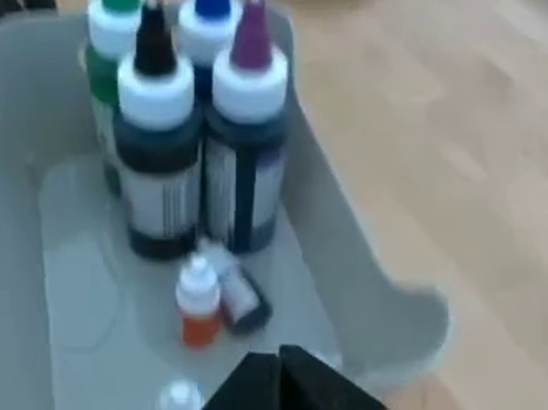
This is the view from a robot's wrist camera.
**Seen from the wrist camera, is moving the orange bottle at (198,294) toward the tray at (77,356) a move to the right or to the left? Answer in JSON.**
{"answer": "left"}

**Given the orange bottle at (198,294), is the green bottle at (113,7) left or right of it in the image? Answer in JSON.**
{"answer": "left"}

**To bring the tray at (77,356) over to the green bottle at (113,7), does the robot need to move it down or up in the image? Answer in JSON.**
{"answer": "up"}

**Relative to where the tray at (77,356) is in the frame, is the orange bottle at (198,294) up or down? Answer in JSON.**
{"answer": "up"}

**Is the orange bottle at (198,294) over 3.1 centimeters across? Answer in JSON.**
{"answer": false}

